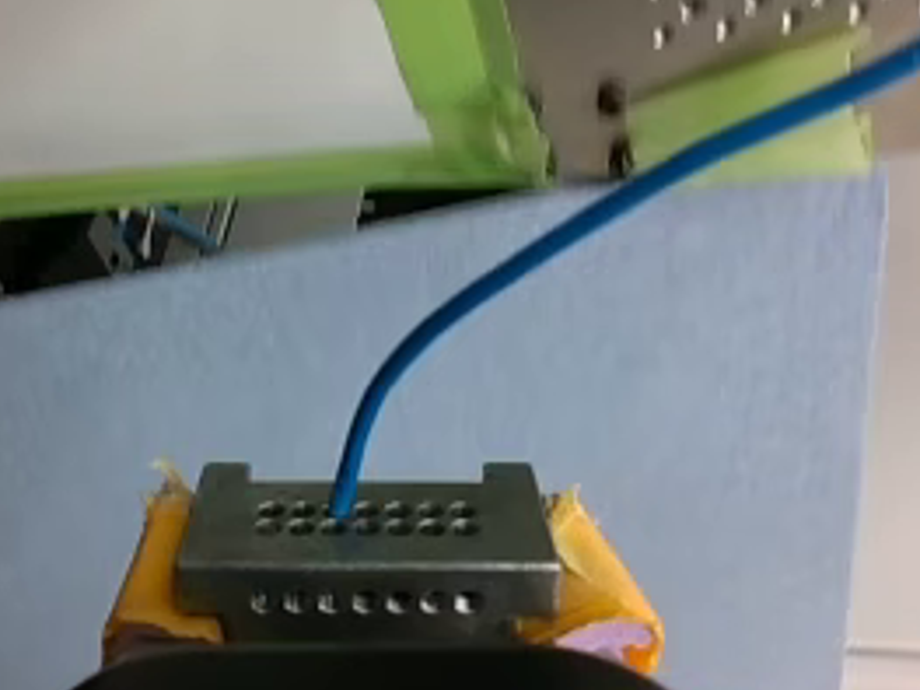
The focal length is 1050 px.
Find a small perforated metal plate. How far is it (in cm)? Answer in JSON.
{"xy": [439, 565], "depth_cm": 11.0}
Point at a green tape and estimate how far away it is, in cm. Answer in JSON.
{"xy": [711, 103], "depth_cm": 37.2}
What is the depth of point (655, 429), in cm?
53.7
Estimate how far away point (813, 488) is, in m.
0.564
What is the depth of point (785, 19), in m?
0.347
